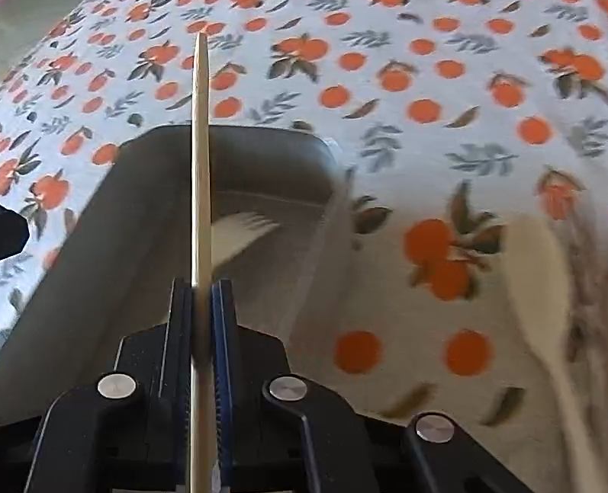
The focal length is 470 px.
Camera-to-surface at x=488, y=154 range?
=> It's about 0.247 m away.
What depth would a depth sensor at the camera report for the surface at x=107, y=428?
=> About 0.070 m.
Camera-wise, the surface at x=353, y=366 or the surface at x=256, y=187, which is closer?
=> It looks like the surface at x=353, y=366 is nearer.
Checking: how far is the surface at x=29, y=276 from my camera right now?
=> Looks like 0.272 m.
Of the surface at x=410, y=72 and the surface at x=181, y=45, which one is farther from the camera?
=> I think the surface at x=181, y=45.
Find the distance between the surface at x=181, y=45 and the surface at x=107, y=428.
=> That's roughly 0.389 m.
